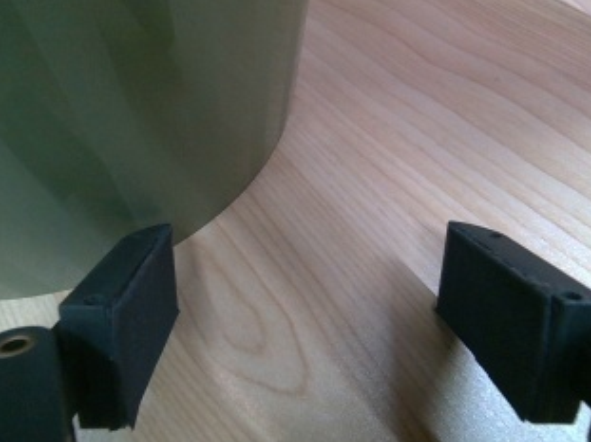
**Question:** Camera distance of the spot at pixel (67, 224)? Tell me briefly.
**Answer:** Somewhere near 75 millimetres.

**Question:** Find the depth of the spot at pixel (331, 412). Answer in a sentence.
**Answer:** It's about 93 millimetres away.

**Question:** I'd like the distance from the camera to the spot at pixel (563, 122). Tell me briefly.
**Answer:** 141 millimetres from the camera.

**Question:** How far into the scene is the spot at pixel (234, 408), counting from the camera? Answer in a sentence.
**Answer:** I'd say 92 millimetres.

